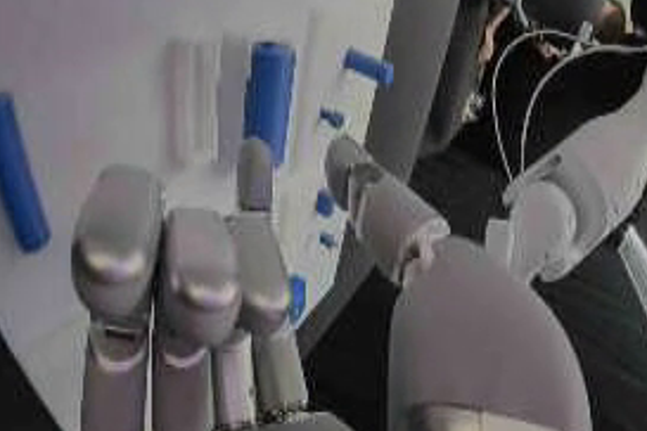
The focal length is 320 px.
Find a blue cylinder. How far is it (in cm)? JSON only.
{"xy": [271, 67], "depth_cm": 16.4}
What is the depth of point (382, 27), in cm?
32.5
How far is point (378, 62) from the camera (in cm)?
25.3
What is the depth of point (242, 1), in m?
0.161
